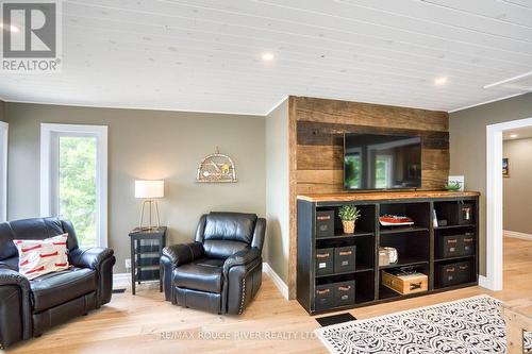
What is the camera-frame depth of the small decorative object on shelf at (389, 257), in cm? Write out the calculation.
Edge pixels: (378, 256), (398, 256)
Physical size parallel to the image plane: about 23.6 cm
Size in the image = 398 - 378 = 20 px
Focal length: about 250 px
Distance from the camera = focal length * physical size / size in the image = 250 * 23.6 / 20 = 295.0 cm
